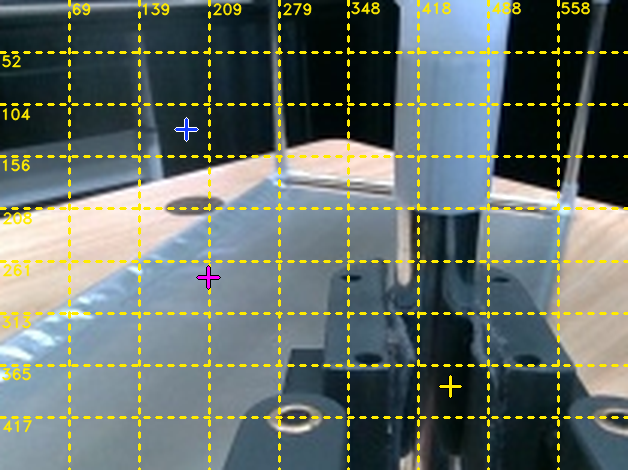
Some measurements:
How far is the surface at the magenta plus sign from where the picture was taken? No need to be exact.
About 444 millimeters
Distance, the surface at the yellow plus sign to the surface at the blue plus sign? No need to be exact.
About 2154 millimeters
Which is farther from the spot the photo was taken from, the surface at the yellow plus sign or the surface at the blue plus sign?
The surface at the blue plus sign
